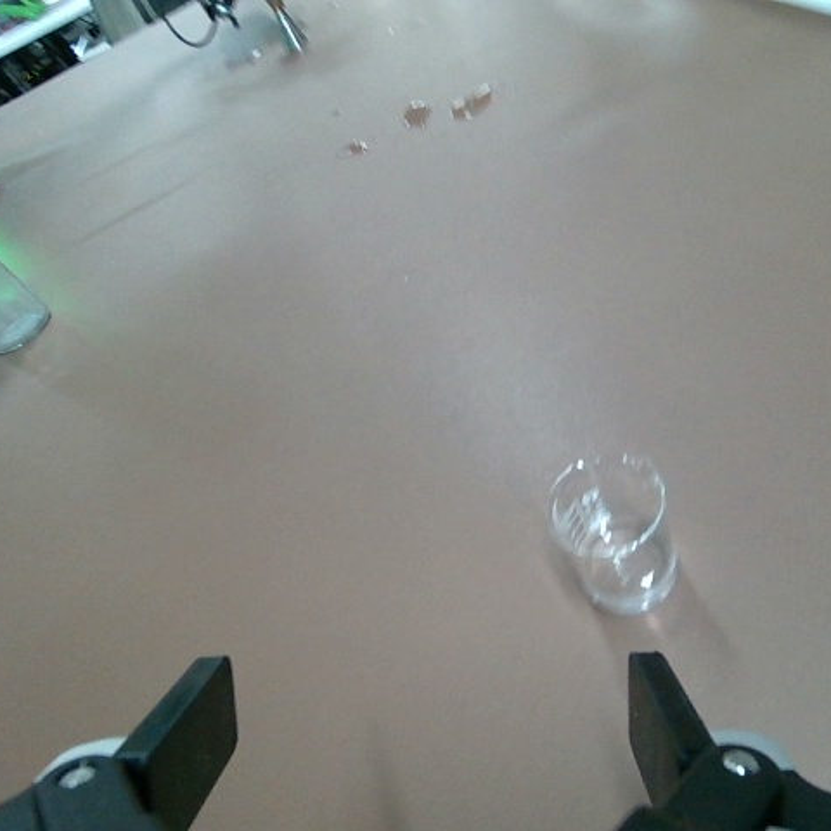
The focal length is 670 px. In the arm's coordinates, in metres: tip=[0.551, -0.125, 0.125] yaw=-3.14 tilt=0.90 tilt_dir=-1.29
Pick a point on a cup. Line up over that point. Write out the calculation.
Cup: at (606, 509)
Spot straight below the gripper: (562, 788)
Gap right in the picture ~ 0.035 m
Gap up in the picture ~ 0.119 m
Picture right, in the arm's axes = (cos(yaw), sin(yaw)) = (cos(-3.14), sin(-3.14)) = (-1.000, -0.002)
Picture up, in the arm's axes = (-sin(yaw), cos(yaw)) = (0.002, -1.000)
Move = gap right * picture right + gap up * picture up = 0.035 * (-1.000, -0.002) + 0.119 * (0.002, -1.000) = (-0.035, -0.119) m
New position = tip + move = (0.551, -0.125) + (-0.035, -0.119) = (0.516, -0.244) m
Length of the move = sqrt((-0.035)**2 + (-0.119)**2) = 0.124 m
Lined up before moving (within 0.02 m)? 0.124 >= 0.02, so no
